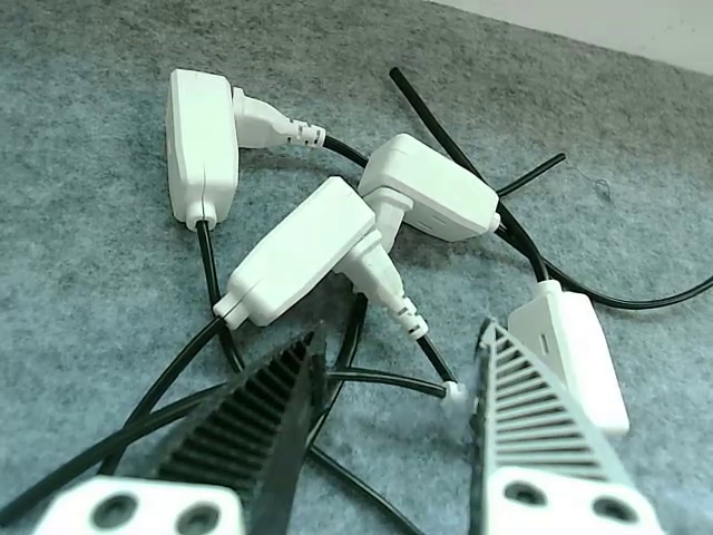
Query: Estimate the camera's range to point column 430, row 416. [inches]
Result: 7.3 inches
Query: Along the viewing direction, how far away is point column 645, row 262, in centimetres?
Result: 25.9 centimetres
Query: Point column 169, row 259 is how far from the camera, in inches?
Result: 7.7 inches
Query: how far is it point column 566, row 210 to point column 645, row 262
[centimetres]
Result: 4.7 centimetres
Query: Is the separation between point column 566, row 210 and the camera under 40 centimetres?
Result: yes
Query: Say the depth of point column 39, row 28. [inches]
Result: 9.8 inches
